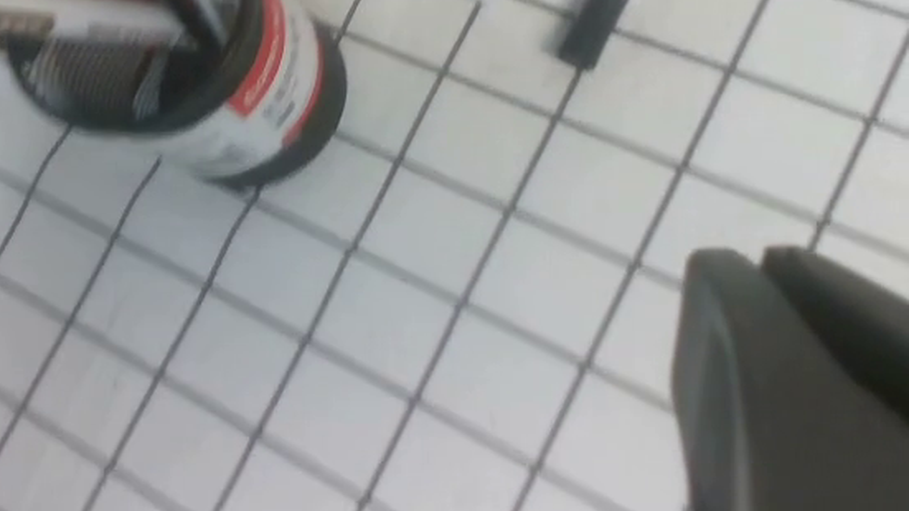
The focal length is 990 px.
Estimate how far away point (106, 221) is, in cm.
41.5
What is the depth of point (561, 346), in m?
0.346
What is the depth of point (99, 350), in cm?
40.1
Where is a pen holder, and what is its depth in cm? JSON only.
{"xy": [246, 112], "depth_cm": 33.4}
